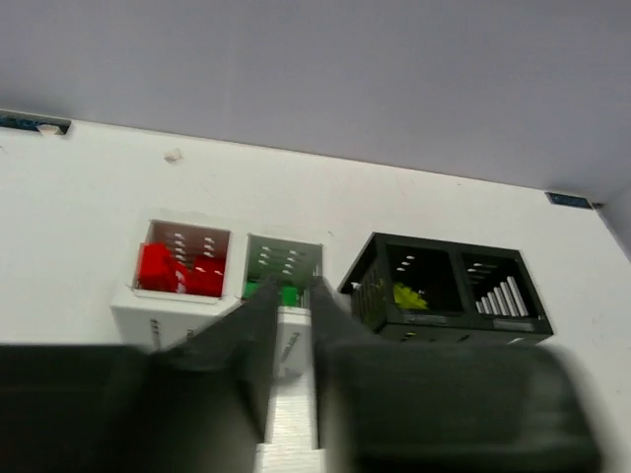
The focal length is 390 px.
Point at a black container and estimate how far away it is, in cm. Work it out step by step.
Position in the image: (417, 290)
Endpoints: (343, 281), (543, 306)
Apparent size = sqrt((543 - 343)^2 + (306 - 281)^2) = 202 px
Physical size ≈ 22.5 cm
Distance from the camera = focal length * physical size / apparent size = 390 * 22.5 / 202 = 43.4 cm
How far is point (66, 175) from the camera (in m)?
0.521
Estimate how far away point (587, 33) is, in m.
0.527
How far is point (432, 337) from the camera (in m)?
0.388
